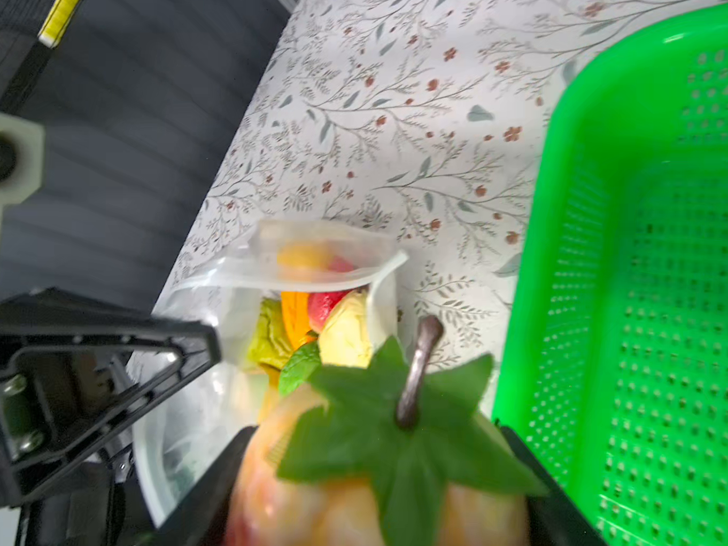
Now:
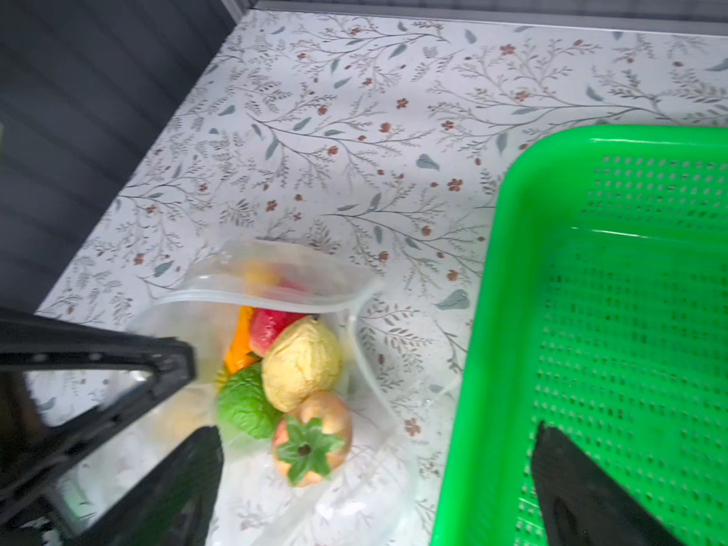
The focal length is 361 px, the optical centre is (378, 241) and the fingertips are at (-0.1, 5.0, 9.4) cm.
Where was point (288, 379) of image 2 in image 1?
[341, 353]
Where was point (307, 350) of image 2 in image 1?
[354, 324]
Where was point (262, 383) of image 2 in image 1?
[321, 358]
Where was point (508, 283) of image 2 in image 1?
[562, 241]
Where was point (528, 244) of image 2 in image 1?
[598, 190]
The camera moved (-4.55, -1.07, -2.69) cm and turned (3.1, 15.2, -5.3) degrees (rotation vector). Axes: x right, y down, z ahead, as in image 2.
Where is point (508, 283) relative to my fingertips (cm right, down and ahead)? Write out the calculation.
Same point in image 1: (562, 241)
Lens distortion: small
Corrected for the turn = (562, 241) rotated by (-3.1, -15.2, 5.3) degrees = (452, 271)
Disparity in x = 452 − 508 = -56 px
Pixels from centre = 452 − 378 = 74 px
Depth = (focal length × move right − pixels from centre × move ahead) / disparity = (361 × (-4.55) − 74 × (-2.69)) / (-56) = (-1642.55 − (-199.06)) / (-56) = -1443.49 / (-56) = 25.8 cm
Right of the camera ≈ 9.3 cm
Down from the camera ≈ 2.8 cm
Offset = (right, down, depth) − fingertips = (9.3, 2.8, 25.8) − (-0.1, 5.0, 9.4) = (9.4, -2.2, 16.4) cm
Is that point where the fingertips would close? no
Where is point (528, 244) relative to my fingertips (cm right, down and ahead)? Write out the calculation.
Same point in image 1: (598, 190)
Lens distortion: small
Corrected for the turn = (598, 190) rotated by (-3.1, -15.2, 5.3) degrees = (484, 228)
Disparity in x = 484 − 528 = -44 px
Pixels from centre = 484 − 378 = 106 px
Depth = (focal length × move right − pixels from centre × move ahead) / disparity = (361 × (-4.55) − 106 × (-2.69)) / (-44) = (-1642.55 − (-285.14)) / (-44) = -1357.41 / (-44) = 30.9 cm
Right of the camera = (x − centre x) × depth / focal length = (528 − 378) × 30.9 / 361 = 12.8 cm
Down from the camera = (y − centre y) × depth / focal length = (244 − 241) × 30.9 / 361 = 0.3 cm
Offset = (right, down, depth) − fingertips = (12.8, 0.3, 30.9) − (-0.1, 5.0, 9.4) = (12.9, -4.7, 21.5) cm
Is that point where the fingertips would close? no
